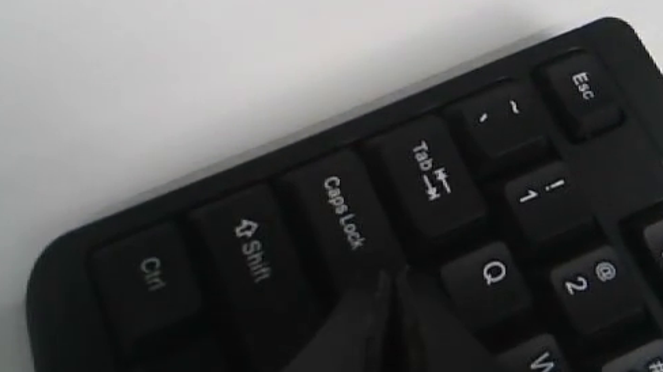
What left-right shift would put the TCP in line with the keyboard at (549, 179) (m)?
0.032 m right.
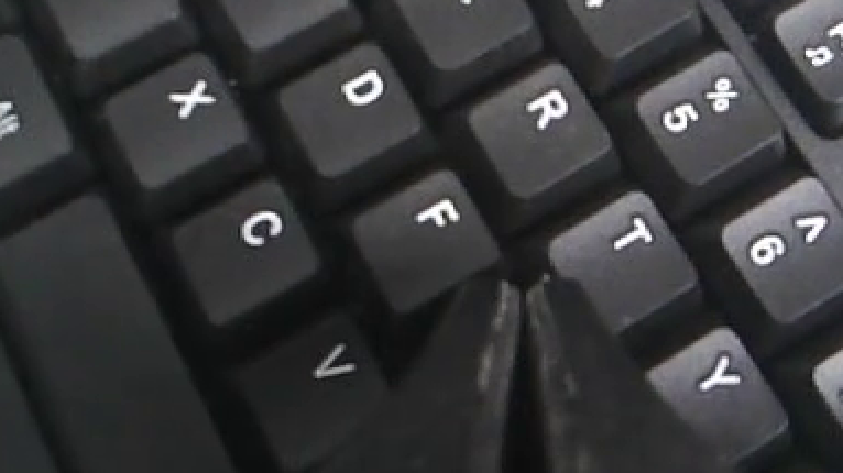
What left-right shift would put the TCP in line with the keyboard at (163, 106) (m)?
0.044 m left.
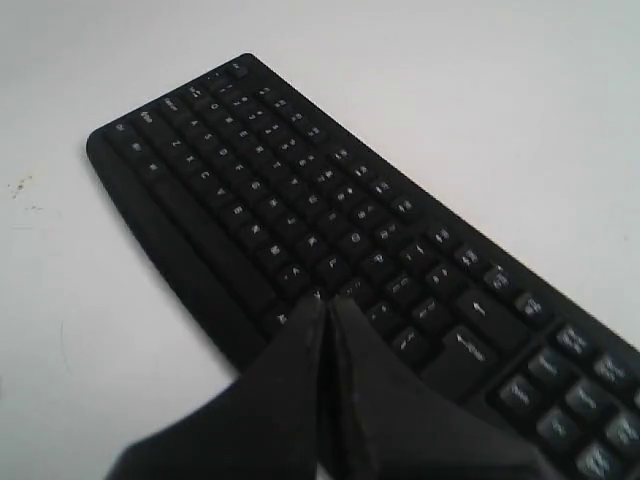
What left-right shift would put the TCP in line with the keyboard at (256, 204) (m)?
0.036 m left.
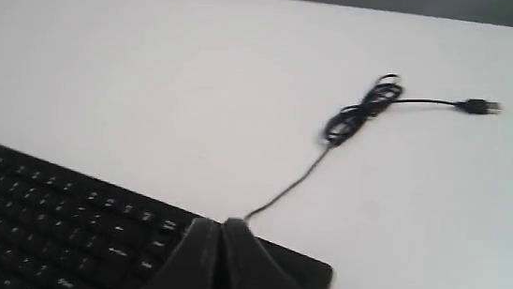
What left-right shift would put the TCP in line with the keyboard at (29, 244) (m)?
0.151 m left.
